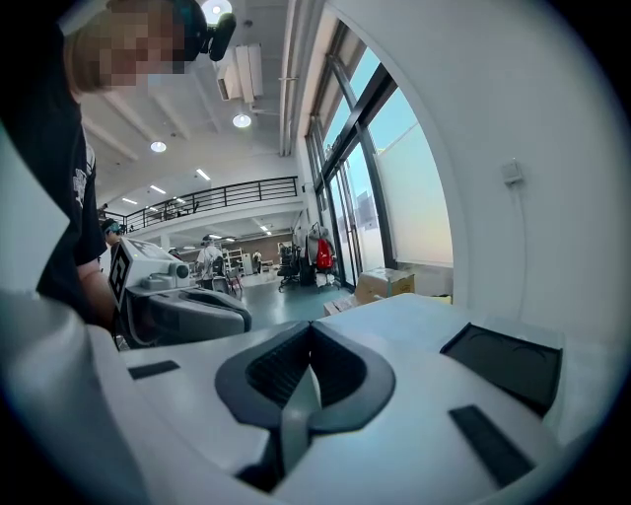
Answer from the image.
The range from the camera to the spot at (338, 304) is 142.0cm.
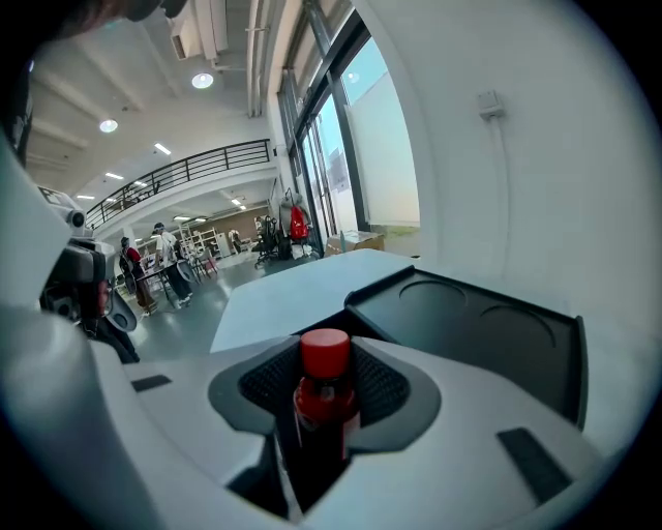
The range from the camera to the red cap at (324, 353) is 8.9cm.
